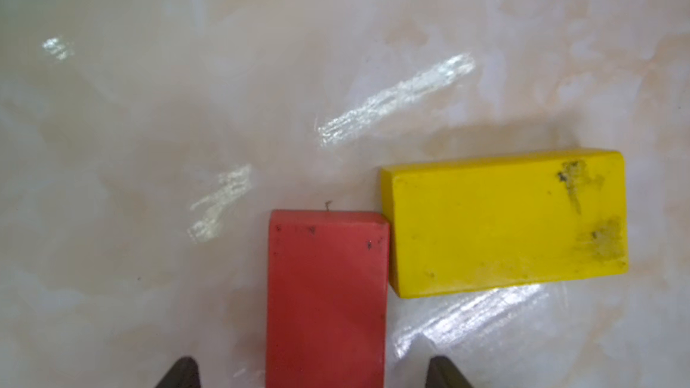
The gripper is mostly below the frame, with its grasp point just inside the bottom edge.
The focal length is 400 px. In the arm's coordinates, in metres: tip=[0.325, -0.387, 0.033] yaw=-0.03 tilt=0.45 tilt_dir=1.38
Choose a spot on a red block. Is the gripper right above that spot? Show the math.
Red block: pixel (329, 251)
Where the gripper would land: (316, 370)
Error right in the image ≈ 0.003 m
Error up in the image ≈ 0.027 m
Image right, in the arm's axes = (cos(yaw), sin(yaw)) = (cos(-0.03), sin(-0.03)) = (1.000, -0.030)
Image up, in the arm's axes = (-sin(yaw), cos(yaw)) = (0.030, 1.000)
Move = error right * image right + error up * image up = 0.003 * (1.000, -0.030) + 0.027 * (0.030, 1.000) = (0.004, 0.027) m
Target = tip + move = (0.325, -0.387) + (0.004, 0.027) = (0.329, -0.360) m
Distance to move = sqrt(0.004^2 + 0.027^2) = 0.027 m
Lined up (within 0.02 m)? 0.027 >= 0.02, so no
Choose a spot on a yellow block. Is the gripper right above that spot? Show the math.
Yellow block: pixel (516, 219)
Where the gripper would land: (316, 370)
Error right in the image ≈ 0.049 m
Error up in the image ≈ 0.033 m
Image right, in the arm's axes = (cos(yaw), sin(yaw)) = (cos(-0.03), sin(-0.03)) = (1.000, -0.030)
Image up, in the arm's axes = (-sin(yaw), cos(yaw)) = (0.030, 1.000)
Move = error right * image right + error up * image up = 0.049 * (1.000, -0.030) + 0.033 * (0.030, 1.000) = (0.050, 0.032) m
Target = tip + move = (0.325, -0.387) + (0.050, 0.032) = (0.375, -0.355) m
Distance to move = sqrt(0.050^2 + 0.032^2) = 0.059 m
Lined up (within 0.02 m)? 0.059 >= 0.02, so no
